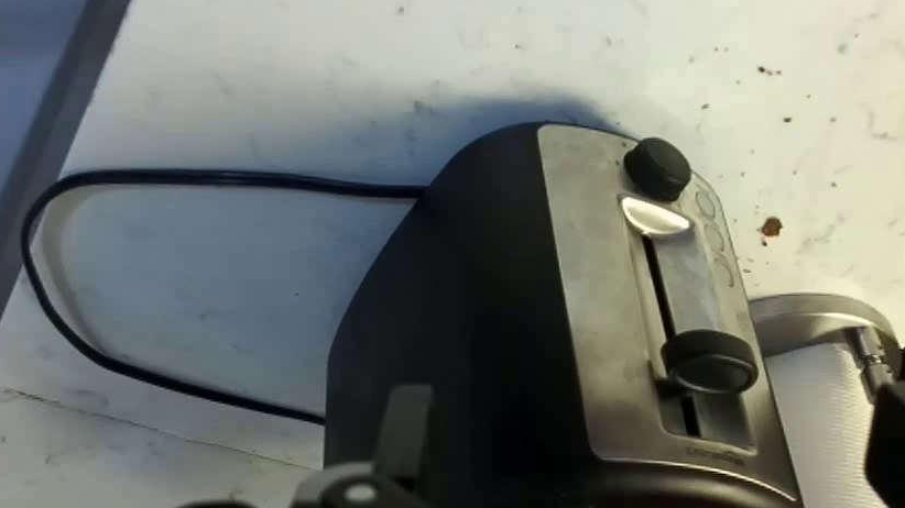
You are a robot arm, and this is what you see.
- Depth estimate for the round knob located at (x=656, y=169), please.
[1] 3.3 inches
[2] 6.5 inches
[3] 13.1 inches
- [3] 13.1 inches
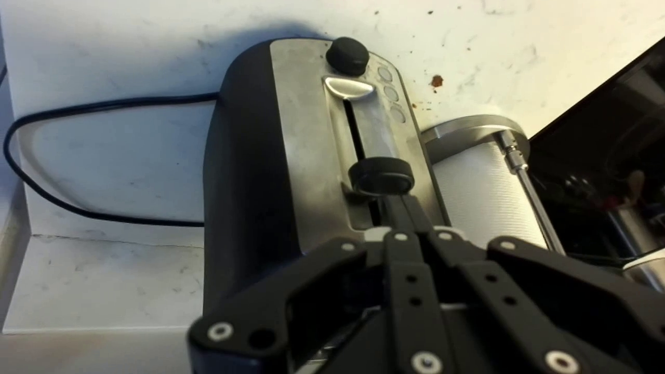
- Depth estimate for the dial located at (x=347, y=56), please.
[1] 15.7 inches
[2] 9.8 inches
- [2] 9.8 inches
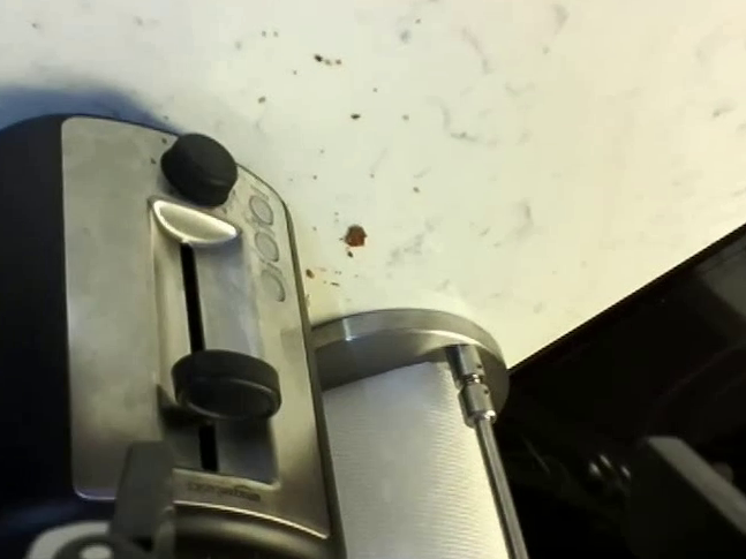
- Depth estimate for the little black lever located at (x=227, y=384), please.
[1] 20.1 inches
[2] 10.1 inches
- [2] 10.1 inches
